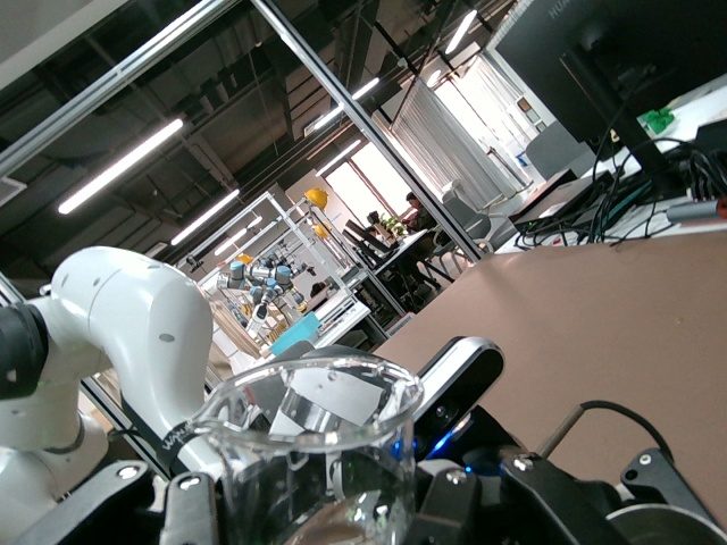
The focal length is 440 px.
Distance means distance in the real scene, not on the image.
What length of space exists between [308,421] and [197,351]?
0.36 m

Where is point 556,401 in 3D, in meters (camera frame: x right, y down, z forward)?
(0.229, 0.153, 0.526)

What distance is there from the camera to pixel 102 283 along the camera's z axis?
45.4 cm

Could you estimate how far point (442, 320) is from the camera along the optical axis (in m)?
1.15

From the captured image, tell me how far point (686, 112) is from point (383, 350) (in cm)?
106.8

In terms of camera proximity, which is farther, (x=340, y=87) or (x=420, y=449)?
(x=340, y=87)

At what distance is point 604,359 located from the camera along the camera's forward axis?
20.70 inches

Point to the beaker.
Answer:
(308, 453)

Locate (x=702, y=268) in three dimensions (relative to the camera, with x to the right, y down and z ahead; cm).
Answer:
(41.7, -0.7, 53.9)

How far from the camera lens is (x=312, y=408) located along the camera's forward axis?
13.7 centimetres

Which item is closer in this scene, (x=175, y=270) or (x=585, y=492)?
(x=585, y=492)

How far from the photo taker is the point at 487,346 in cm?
26.9

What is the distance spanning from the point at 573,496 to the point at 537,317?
2.338ft

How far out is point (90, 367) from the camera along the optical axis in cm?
54.3

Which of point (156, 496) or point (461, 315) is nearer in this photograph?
point (156, 496)

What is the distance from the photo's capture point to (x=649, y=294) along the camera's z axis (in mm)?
574

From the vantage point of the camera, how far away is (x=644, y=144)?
0.80 metres

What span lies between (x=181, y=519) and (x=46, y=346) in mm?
501
